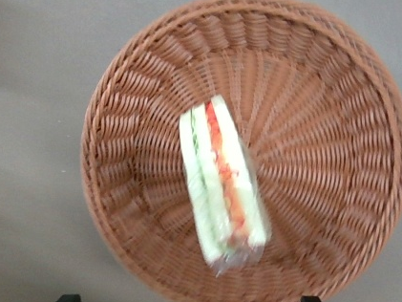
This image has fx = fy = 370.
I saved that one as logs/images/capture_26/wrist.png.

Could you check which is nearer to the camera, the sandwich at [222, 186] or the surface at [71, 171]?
Should be the sandwich at [222, 186].
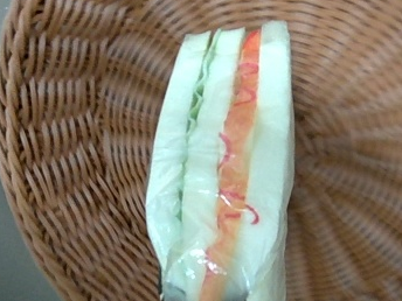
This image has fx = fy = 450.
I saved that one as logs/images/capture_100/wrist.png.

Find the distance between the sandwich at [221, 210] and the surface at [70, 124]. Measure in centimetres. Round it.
Straight line: 15 cm.
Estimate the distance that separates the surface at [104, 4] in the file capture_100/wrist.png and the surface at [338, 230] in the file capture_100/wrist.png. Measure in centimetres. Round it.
My estimate is 18 cm.
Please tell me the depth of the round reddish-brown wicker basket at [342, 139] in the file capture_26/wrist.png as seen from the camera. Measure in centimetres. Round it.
I'd estimate 35 cm.
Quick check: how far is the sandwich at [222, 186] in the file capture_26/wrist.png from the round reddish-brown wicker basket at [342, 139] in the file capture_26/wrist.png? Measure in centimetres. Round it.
Roughly 14 cm in a straight line.
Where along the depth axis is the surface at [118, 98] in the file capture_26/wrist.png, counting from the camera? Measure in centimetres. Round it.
34 cm.
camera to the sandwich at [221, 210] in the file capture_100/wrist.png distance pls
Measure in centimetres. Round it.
15 cm.
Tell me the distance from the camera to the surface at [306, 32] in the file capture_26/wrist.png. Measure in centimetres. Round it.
Close to 32 cm.
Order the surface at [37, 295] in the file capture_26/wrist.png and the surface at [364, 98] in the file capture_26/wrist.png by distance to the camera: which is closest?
The surface at [364, 98] in the file capture_26/wrist.png is closer.
